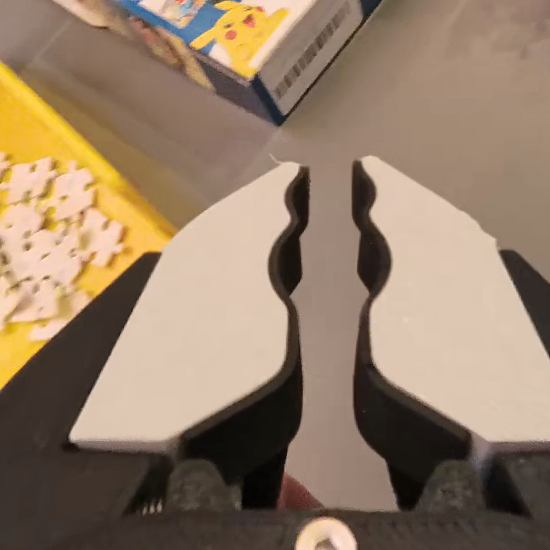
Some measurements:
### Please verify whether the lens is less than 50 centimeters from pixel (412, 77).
yep

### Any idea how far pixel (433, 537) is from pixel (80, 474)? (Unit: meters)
0.041 meters

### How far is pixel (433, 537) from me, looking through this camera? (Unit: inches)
2.1 inches

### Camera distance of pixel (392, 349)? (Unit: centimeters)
7.5 centimeters

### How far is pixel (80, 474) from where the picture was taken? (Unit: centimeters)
6.7 centimeters

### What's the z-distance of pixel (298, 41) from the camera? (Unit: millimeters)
245 millimeters

